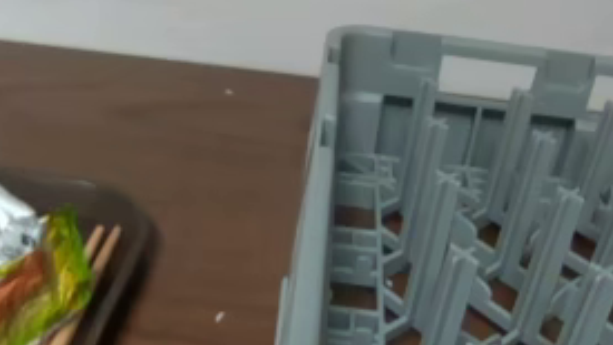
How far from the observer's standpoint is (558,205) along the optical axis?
31.5 centimetres

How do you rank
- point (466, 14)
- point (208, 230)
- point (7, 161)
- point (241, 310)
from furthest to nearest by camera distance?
point (466, 14)
point (7, 161)
point (208, 230)
point (241, 310)

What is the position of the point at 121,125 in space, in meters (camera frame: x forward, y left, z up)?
(0.509, 0.130, 0.033)

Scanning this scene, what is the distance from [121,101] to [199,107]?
2.30 inches

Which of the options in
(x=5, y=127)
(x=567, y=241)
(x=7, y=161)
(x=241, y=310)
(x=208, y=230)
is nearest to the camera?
(x=567, y=241)

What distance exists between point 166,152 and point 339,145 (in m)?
0.117

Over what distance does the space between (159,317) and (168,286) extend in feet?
0.076

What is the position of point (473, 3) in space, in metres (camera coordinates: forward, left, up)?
(0.583, -0.135, 0.137)

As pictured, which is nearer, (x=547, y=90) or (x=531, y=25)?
(x=547, y=90)

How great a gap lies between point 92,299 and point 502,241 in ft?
0.697

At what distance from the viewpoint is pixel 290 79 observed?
61.2 centimetres

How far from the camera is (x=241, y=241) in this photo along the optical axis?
1.345 ft

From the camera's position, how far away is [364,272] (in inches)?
14.78

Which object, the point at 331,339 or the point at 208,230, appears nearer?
the point at 331,339

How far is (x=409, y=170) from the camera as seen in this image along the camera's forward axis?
0.449 meters

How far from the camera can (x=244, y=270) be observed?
15.22 inches

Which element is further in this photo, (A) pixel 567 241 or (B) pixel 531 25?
(B) pixel 531 25

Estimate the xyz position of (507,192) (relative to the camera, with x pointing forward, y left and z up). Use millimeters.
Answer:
(444, -123, -12)

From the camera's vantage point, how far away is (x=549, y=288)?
0.330 meters

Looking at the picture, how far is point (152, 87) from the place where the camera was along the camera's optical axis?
568 mm

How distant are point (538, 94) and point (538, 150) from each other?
0.257ft

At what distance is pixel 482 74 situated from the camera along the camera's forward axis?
0.619 m

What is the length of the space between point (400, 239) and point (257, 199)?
0.099 m
